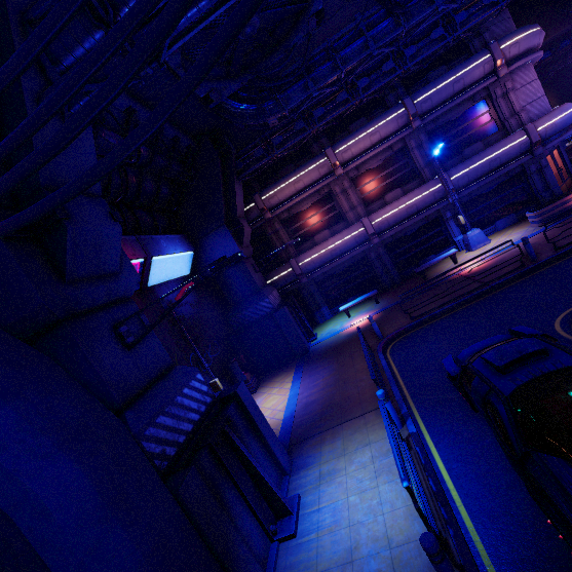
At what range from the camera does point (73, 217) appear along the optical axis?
20.1ft

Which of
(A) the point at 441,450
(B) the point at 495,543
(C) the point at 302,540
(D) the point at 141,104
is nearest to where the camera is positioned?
(B) the point at 495,543

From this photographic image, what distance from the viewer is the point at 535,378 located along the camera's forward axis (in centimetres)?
515

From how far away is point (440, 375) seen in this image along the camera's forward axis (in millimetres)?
9698

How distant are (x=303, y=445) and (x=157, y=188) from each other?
12642 mm

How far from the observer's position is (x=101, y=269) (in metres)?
6.93

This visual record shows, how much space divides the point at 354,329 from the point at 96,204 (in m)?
13.4

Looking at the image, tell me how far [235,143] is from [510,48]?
615 inches

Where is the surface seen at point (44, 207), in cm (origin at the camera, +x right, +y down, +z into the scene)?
(-202, -64, 276)

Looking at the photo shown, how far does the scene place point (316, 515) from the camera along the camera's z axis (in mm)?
6883

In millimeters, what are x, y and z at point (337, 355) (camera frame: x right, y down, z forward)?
(2363, 3254, 15005)

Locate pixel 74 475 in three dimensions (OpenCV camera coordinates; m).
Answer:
(-2.54, 2.29, 3.83)

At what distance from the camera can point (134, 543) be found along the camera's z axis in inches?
157

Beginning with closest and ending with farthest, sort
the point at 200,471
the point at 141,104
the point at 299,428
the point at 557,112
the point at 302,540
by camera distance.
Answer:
the point at 200,471 < the point at 302,540 < the point at 299,428 < the point at 141,104 < the point at 557,112

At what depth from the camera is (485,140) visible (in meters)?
19.7

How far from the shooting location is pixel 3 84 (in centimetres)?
266

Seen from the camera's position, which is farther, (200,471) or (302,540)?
(302,540)

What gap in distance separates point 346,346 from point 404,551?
1042 centimetres

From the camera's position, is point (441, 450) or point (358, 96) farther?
point (358, 96)

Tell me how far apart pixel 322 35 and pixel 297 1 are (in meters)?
4.67

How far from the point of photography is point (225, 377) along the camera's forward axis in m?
16.2

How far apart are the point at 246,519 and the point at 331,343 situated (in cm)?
1129

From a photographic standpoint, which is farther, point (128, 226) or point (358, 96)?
point (358, 96)
